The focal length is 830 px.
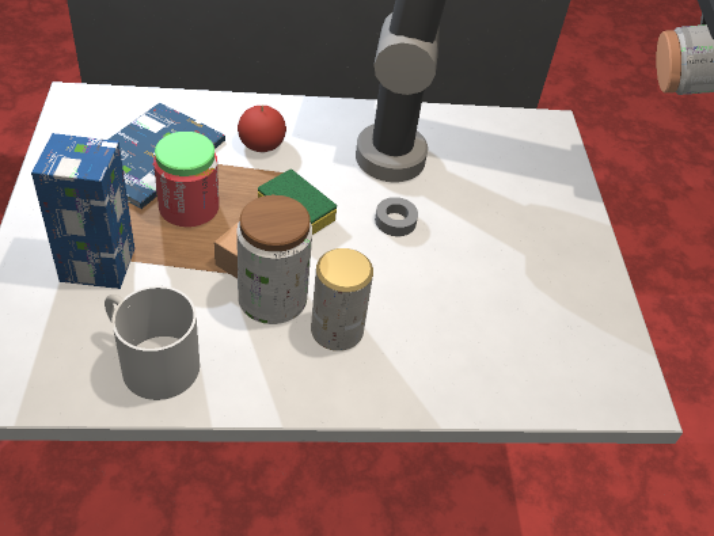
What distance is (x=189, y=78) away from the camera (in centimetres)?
153.5

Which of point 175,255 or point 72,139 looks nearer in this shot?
point 72,139

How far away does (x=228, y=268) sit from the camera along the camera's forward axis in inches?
42.24

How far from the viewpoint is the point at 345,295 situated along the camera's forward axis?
933 millimetres

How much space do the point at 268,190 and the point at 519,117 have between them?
47.1cm

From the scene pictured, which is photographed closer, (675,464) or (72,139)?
(72,139)

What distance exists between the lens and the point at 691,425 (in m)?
1.874

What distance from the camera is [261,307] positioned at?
3.299 ft

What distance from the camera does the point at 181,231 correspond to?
1.123 m

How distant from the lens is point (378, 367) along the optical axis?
39.72 inches

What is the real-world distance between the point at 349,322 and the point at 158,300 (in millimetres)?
220

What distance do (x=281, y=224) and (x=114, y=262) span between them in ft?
0.730

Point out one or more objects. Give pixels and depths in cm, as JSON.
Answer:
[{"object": "jar", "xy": [273, 258], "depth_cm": 93.6}, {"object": "box", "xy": [84, 209], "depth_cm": 94.5}, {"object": "can", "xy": [341, 299], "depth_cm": 93.8}]

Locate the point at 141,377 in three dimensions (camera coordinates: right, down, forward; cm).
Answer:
(-23.6, 12.0, 92.1)

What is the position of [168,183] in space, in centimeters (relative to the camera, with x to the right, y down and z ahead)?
(-24.2, -10.8, 106.5)

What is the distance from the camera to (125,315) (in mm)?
937

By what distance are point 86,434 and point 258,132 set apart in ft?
1.596

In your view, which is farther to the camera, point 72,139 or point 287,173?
point 287,173
